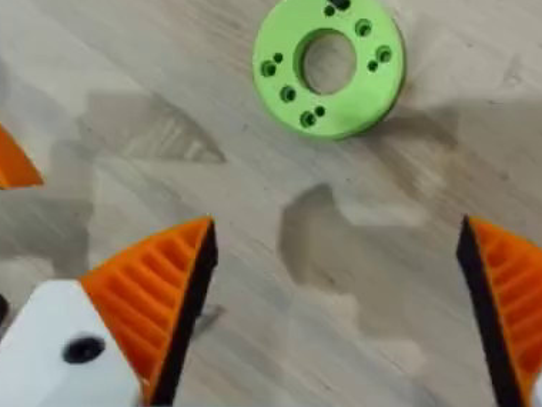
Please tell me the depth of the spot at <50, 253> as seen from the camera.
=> Roughly 39.6 cm.
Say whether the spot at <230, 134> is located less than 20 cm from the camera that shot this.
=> No.
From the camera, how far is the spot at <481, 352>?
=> Roughly 31.4 cm.
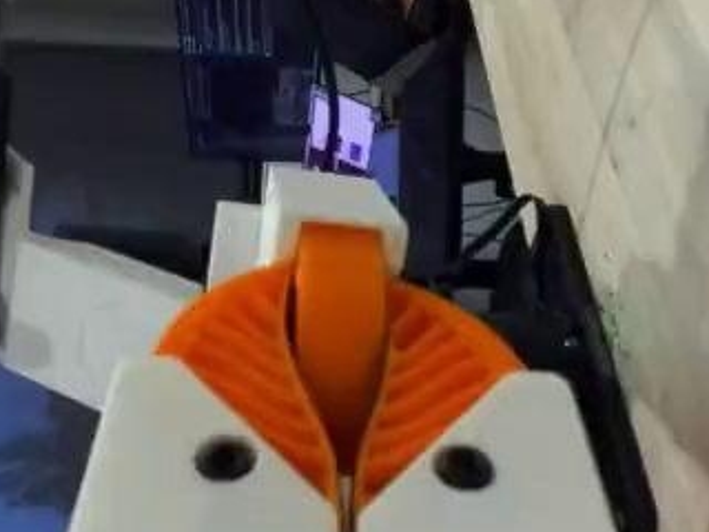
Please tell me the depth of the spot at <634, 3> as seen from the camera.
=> Roughly 40.2 cm.
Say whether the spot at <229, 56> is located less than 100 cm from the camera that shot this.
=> No.
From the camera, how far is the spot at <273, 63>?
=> Roughly 202.9 cm.
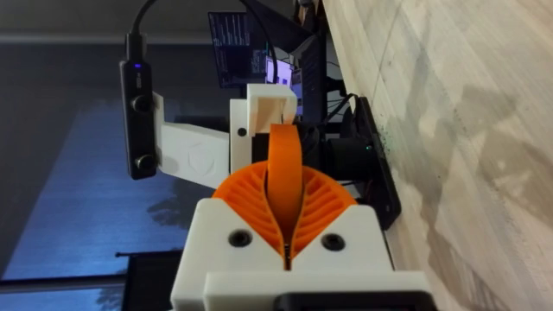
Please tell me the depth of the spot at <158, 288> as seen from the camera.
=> Roughly 174.6 cm.
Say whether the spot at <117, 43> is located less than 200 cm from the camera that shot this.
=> No.
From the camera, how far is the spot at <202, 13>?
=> Roughly 305.8 cm.
